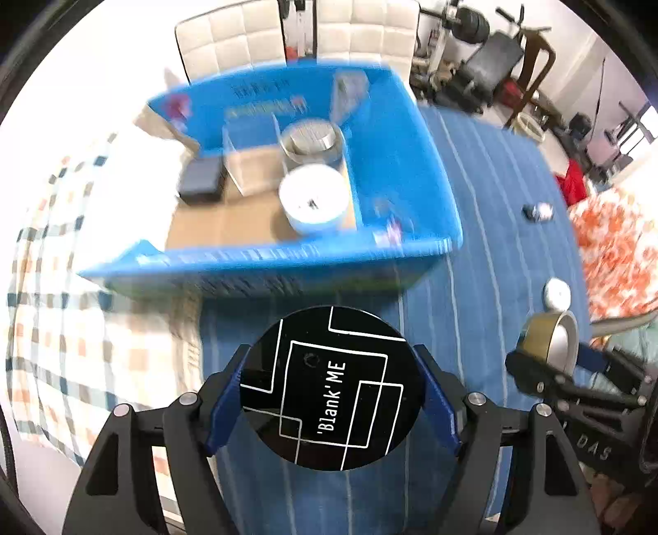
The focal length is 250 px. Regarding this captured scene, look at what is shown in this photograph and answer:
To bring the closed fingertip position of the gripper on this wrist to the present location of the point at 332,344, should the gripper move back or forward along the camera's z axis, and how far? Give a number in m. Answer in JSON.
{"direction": "back", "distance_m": 0.033}

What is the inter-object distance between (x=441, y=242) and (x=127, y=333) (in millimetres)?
351

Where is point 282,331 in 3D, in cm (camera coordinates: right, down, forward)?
(-1.9, 2.1, 9.9)

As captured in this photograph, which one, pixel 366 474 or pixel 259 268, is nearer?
pixel 259 268

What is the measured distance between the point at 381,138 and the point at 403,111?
0.042 meters

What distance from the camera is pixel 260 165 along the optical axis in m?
0.295

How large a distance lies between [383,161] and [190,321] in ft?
0.880

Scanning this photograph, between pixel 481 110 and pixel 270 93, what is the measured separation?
1.597 metres

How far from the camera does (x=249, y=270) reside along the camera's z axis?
0.527 ft

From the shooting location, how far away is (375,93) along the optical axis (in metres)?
0.240

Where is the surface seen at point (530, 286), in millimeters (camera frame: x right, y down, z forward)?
(281, 10, 272)

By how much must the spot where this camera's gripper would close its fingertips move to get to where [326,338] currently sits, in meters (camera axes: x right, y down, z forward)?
(-0.001, -0.011, -0.033)

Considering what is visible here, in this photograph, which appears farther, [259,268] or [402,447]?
[402,447]

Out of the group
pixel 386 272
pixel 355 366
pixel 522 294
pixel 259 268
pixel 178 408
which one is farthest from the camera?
pixel 522 294

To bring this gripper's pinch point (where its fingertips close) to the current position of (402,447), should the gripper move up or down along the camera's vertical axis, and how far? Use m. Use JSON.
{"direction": "down", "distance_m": 0.146}

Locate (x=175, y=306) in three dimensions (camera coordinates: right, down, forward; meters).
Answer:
(-0.176, 0.032, 0.248)

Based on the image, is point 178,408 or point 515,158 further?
point 515,158

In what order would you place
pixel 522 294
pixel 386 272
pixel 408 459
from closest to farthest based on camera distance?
1. pixel 386 272
2. pixel 408 459
3. pixel 522 294

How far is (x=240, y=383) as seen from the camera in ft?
0.298

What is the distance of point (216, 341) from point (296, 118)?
0.940ft

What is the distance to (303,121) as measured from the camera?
281 mm

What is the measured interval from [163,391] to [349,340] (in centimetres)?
26.1

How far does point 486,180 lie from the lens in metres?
0.311

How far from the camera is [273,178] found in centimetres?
29.1

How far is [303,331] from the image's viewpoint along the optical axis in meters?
0.099

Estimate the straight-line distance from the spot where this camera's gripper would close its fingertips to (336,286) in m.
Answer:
0.100

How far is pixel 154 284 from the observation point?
189mm
